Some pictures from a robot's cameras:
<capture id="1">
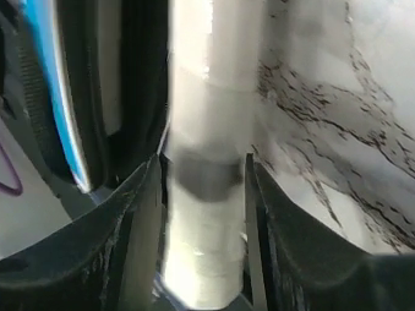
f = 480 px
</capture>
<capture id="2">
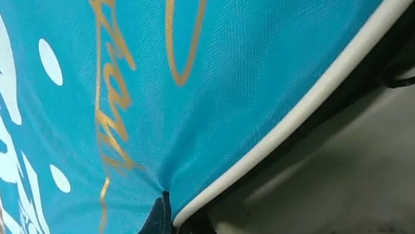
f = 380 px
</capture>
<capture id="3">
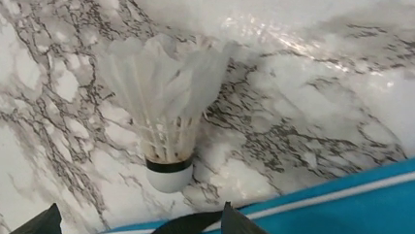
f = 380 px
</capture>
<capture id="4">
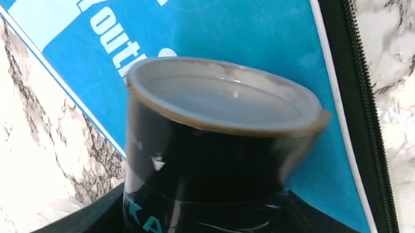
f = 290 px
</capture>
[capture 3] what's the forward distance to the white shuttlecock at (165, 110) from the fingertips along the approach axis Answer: 5.4 centimeters
